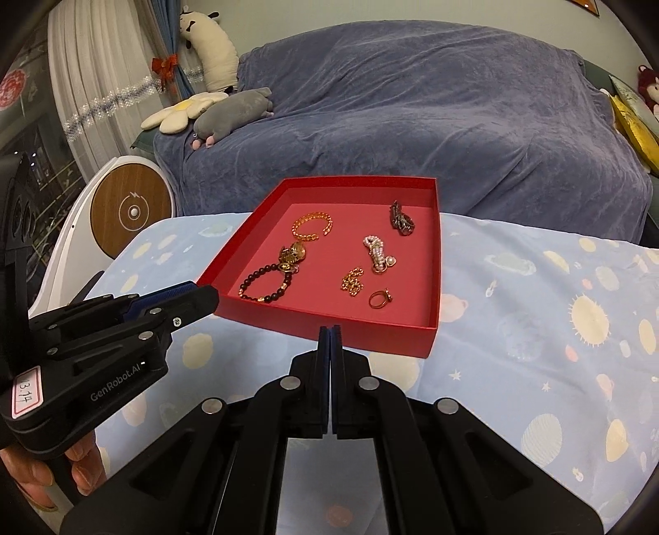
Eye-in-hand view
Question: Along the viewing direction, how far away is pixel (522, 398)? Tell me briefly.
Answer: Looking through the camera, pixel (522, 398) is about 146 mm away.

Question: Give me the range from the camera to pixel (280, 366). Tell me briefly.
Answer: The range from the camera to pixel (280, 366) is 221 mm.

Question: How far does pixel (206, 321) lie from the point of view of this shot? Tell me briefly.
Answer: The camera depth at pixel (206, 321) is 274 mm.

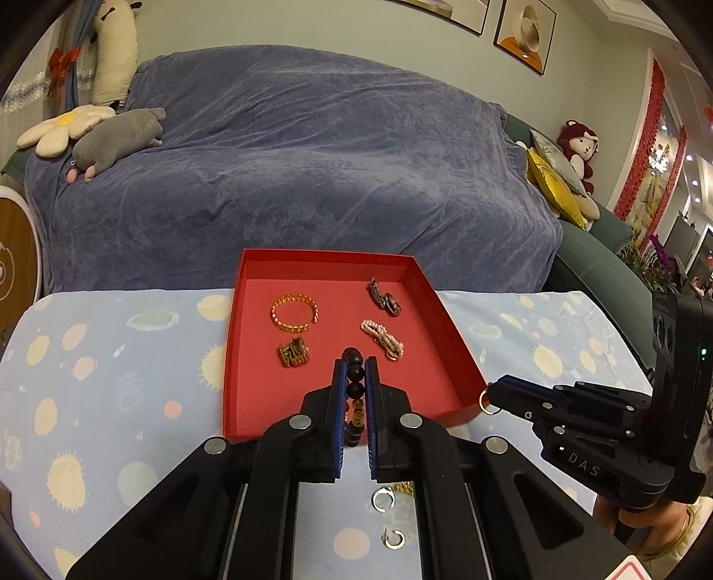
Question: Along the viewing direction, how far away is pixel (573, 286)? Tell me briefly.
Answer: Looking through the camera, pixel (573, 286) is about 959 mm away.

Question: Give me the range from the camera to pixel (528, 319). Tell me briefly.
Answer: The range from the camera to pixel (528, 319) is 442 mm.

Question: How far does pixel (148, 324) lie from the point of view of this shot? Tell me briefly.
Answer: The camera depth at pixel (148, 324) is 265 mm.

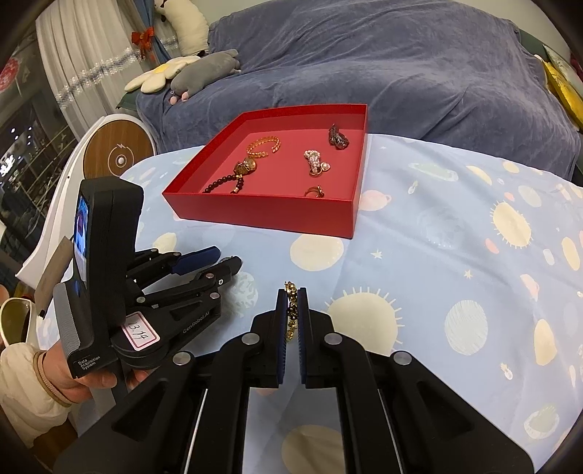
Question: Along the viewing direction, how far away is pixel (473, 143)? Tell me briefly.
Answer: Looking through the camera, pixel (473, 143) is about 538 mm away.

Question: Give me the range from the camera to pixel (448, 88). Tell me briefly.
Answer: The range from the camera to pixel (448, 88) is 500 mm.

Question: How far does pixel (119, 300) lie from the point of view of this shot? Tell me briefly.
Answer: The camera depth at pixel (119, 300) is 91 mm.

